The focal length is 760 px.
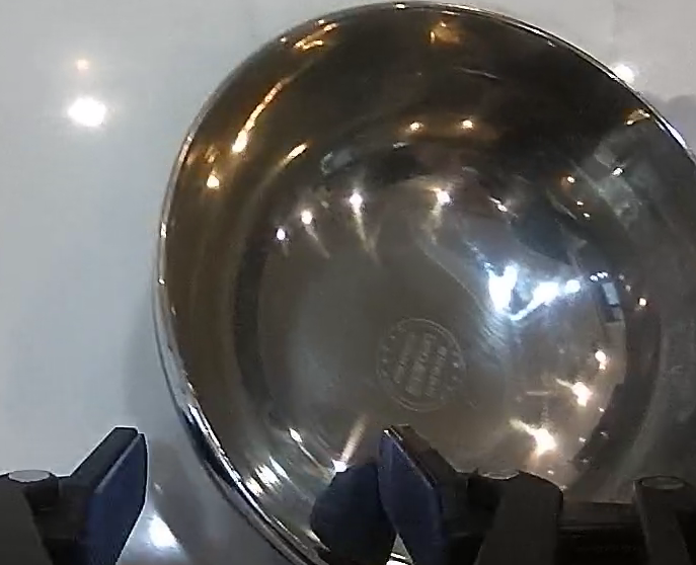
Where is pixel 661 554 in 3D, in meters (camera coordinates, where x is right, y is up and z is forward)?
(0.036, -0.031, 0.077)

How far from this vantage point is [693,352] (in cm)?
16.1

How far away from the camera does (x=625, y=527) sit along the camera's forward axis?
0.090 meters

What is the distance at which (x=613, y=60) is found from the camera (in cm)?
28.2

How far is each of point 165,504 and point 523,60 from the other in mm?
133

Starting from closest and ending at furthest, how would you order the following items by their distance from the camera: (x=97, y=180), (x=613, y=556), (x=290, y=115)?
(x=613, y=556)
(x=290, y=115)
(x=97, y=180)

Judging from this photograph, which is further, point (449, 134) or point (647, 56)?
point (647, 56)

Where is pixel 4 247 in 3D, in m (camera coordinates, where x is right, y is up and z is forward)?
(-0.091, 0.009, 0.186)

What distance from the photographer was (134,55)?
8.65 inches

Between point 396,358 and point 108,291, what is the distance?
78 mm

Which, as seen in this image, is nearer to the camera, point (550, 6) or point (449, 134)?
point (449, 134)

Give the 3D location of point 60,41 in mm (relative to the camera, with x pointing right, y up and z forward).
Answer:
(-88, 75, 214)

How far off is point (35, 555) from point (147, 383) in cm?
11.0

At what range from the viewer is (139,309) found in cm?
19.0

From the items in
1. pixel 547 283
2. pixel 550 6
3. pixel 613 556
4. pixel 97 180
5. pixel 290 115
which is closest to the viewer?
pixel 613 556

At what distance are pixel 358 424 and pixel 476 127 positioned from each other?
7.3 cm

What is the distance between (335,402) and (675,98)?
212 mm

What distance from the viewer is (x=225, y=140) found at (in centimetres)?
14.0

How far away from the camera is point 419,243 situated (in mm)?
173

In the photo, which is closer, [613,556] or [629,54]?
[613,556]

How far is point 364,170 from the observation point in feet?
0.549

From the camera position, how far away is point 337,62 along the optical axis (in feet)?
0.498

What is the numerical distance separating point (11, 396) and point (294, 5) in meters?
0.157
